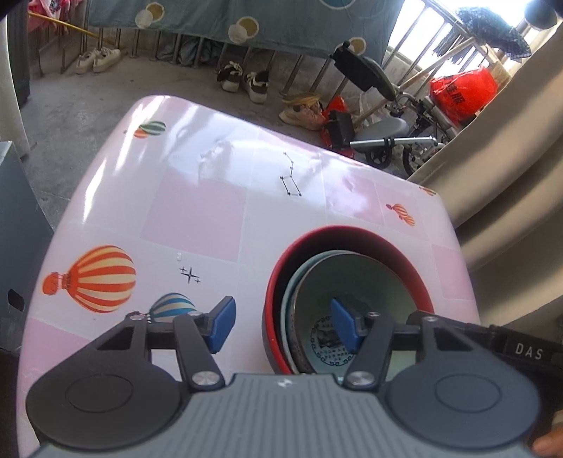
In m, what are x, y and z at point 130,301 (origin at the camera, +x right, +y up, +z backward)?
(-0.126, -0.051, -0.189)

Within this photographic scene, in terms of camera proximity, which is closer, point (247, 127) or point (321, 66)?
point (247, 127)

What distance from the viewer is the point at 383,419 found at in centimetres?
4.4

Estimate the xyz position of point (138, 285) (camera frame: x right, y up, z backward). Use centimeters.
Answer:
(-12.3, -3.9, -19.8)

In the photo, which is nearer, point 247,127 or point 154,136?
point 154,136

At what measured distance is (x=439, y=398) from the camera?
1.82 inches

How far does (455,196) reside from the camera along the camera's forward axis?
599 mm

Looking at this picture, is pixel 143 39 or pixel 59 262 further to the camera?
pixel 143 39

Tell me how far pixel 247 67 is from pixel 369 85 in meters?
0.790

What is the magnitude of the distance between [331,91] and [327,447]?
1.788 metres

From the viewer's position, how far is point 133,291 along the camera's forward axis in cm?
19.4

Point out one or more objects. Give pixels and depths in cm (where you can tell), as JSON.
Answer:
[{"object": "beige ledge", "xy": [510, 176]}, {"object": "red-rimmed dark bowl", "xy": [352, 233], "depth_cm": 20.5}, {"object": "pink checked table", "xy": [197, 211], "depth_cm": 25.8}, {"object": "orange bag", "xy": [461, 92], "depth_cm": 79.9}, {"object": "wheeled chair", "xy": [384, 134], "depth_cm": 86.7}]

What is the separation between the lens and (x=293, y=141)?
0.388 m

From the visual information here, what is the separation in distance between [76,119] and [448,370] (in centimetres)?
135.9

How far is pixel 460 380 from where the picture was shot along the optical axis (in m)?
0.050

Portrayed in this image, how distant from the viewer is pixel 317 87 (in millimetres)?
1477

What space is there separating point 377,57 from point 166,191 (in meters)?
1.538

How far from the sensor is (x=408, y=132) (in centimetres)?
84.9
